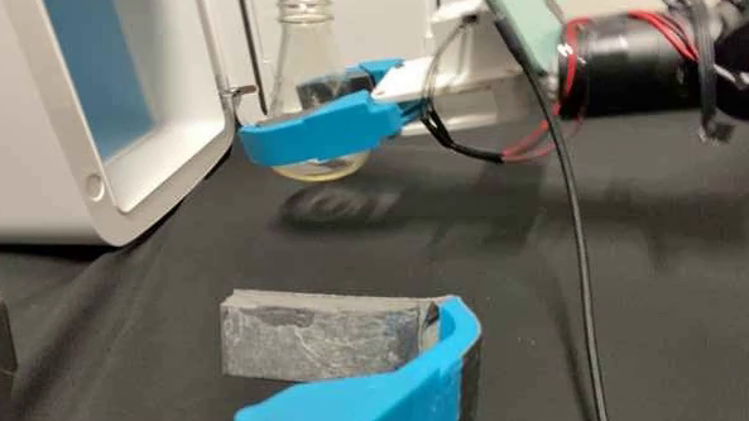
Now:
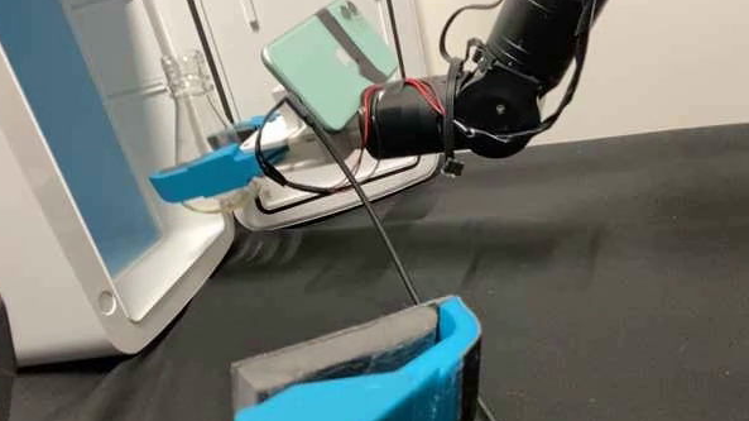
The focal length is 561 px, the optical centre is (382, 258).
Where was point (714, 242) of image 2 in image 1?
[744, 214]
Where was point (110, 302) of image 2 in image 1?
[98, 188]
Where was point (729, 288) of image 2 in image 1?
out of view
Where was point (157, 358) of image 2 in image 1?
[144, 254]
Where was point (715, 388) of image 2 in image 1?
[734, 366]
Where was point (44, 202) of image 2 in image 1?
[34, 65]
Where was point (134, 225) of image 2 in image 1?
[128, 109]
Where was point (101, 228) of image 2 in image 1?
[92, 106]
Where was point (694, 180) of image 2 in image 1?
[728, 146]
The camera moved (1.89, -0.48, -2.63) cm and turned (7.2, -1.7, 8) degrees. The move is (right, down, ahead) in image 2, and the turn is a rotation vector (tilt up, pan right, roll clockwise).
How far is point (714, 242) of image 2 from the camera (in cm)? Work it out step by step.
Same point in image 1: (744, 214)
Lens distortion: small
With the camera's turn undone = (744, 214) rotated by (-7.2, 1.7, -8) degrees = (760, 232)
Parallax in x = 760 - 714 = 46 px
Pixels from centre = 760 - 382 = 378 px
Depth = (focal length × move right - pixels from centre × move ahead) / parallax = (561 × 1.89 - 378 × (-2.63)) / 46 = (1060.29 - (-994.14)) / 46 = 2054.43 / 46 = 44.7 cm
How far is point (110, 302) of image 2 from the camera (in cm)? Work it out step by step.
Same point in image 1: (98, 188)
Lens distortion: small
With the camera's turn undone = (98, 188) rotated by (-7.2, 1.7, -8) degrees = (118, 297)
Parallax in x = 118 - 110 = 8 px, too small to triangulate
Estimated depth ≈ 43.5 cm
